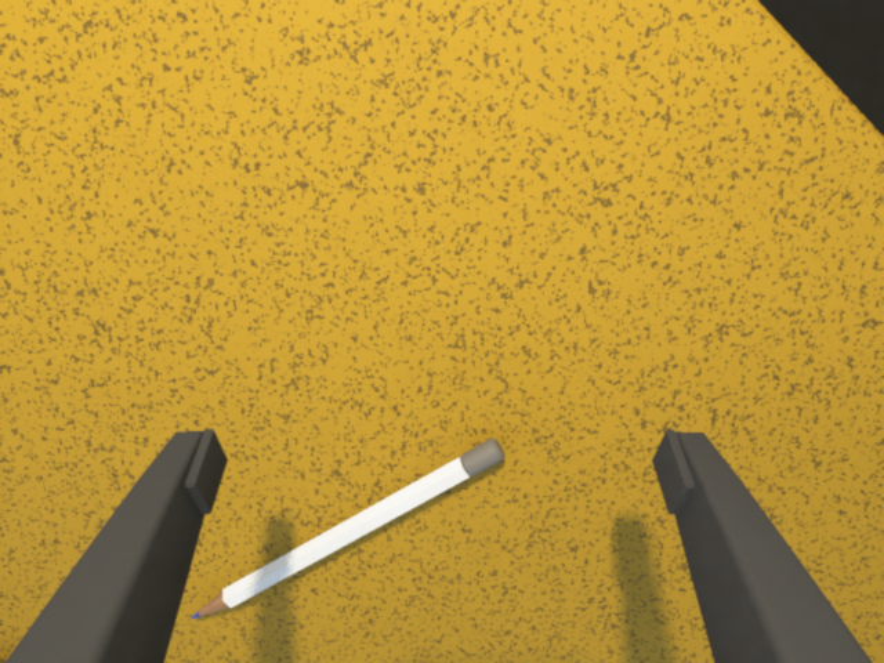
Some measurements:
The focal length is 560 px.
- Tell me how far the end effector's fingertips are from the pencil. Answer in centimeters. No need to be exact.
= 8
- Which of the two, the surface at (x=596, y=348) or the surface at (x=590, y=521), is closer to the fingers of the gripper?
= surface at (x=596, y=348)
- Is the gripper more to the left than the surface at (x=231, y=528) is? True or false?
= false
- From the tips of the fingers, how far forward along the approach axis is the surface at (x=231, y=528)? Answer in centimeters. No need to be exact.
= 2
